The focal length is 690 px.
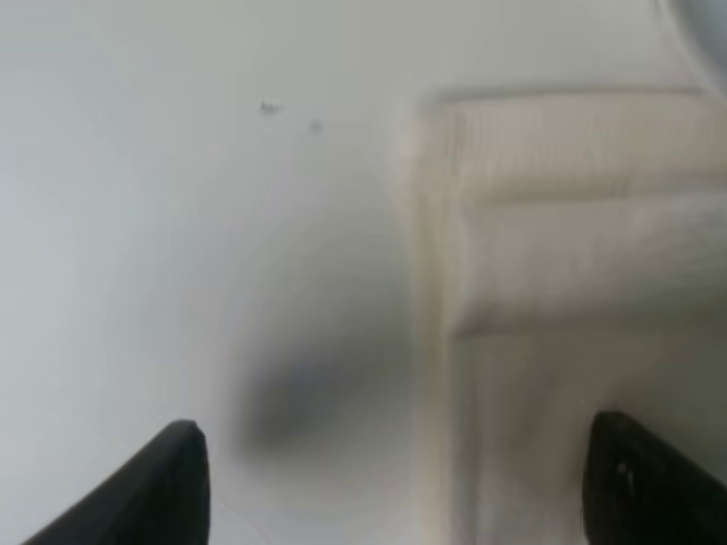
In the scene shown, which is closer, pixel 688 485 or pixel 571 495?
pixel 688 485

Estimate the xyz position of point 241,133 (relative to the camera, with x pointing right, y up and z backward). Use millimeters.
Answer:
(-23, 26, -125)

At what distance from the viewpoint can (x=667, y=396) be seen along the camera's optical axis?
5.02 inches

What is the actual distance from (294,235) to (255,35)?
1.42 inches

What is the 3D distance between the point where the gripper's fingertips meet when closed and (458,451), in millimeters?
16

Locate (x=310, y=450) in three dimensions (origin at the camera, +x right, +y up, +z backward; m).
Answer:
(-0.012, -0.036, -0.142)

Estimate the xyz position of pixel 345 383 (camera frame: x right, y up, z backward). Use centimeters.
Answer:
(-0.5, -2.1, -13.9)

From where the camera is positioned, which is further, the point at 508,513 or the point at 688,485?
the point at 508,513

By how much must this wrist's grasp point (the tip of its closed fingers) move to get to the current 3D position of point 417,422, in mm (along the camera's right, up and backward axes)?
(6, 1, -14)

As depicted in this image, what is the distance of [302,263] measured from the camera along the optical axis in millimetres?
132

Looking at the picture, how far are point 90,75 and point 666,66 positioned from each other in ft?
0.329

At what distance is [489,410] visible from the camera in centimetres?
12.9

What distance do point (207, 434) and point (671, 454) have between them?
8.6cm

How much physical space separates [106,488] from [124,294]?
0.151 feet

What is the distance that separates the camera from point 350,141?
0.126m

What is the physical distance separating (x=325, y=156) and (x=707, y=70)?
68 mm

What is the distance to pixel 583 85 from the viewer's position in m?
0.123

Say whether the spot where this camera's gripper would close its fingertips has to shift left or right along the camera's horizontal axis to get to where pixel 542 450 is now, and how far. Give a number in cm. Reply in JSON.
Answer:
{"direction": "right", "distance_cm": 2.9}

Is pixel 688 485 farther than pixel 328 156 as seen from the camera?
No

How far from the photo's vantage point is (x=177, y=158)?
126 millimetres

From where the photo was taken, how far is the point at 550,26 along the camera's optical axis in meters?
0.121

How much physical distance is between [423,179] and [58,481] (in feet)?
0.312

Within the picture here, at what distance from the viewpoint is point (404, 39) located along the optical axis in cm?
12.1

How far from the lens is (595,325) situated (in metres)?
0.126
